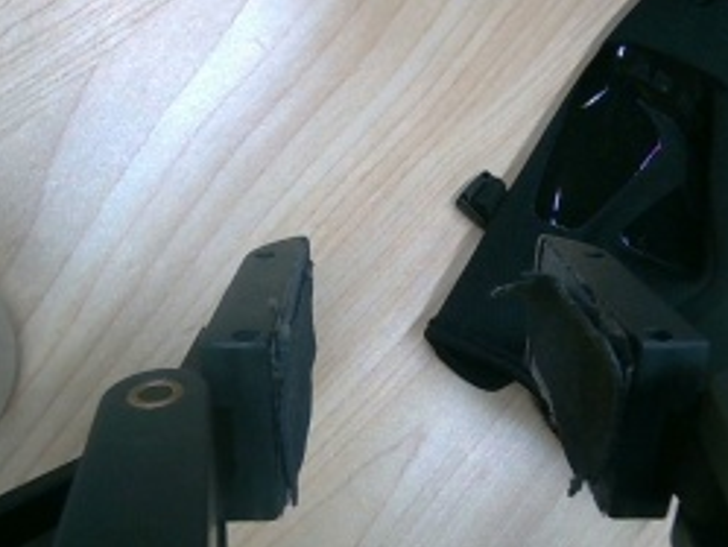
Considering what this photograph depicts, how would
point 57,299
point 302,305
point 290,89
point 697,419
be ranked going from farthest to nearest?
point 290,89 > point 57,299 > point 302,305 > point 697,419

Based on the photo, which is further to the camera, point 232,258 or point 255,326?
point 232,258

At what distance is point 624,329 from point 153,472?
0.192 feet

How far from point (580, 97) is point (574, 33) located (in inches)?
1.10

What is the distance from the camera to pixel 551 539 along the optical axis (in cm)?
17.1

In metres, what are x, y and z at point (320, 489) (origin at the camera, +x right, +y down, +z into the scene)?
(-0.012, 0.057, 0.165)

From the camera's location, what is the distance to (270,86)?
0.186m

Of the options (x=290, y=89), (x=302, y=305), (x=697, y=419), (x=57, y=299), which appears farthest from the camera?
(x=290, y=89)

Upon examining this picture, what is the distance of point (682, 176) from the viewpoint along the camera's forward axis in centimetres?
18.3

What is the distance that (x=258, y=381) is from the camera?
0.259 ft

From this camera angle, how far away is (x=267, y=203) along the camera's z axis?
0.586 ft

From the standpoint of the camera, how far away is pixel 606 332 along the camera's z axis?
8.3cm

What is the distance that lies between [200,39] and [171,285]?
0.072 metres

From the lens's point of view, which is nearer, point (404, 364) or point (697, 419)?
point (697, 419)

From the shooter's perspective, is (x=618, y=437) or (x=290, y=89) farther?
(x=290, y=89)

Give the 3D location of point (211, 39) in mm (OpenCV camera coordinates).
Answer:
(-43, -67, 186)

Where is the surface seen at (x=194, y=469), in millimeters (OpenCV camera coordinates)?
(-17, 19, 62)

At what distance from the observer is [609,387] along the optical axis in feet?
0.262

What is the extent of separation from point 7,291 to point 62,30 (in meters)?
0.074

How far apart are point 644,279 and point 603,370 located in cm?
10.0

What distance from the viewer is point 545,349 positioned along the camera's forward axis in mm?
107

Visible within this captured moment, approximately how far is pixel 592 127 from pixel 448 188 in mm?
46

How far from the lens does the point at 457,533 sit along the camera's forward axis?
168 mm
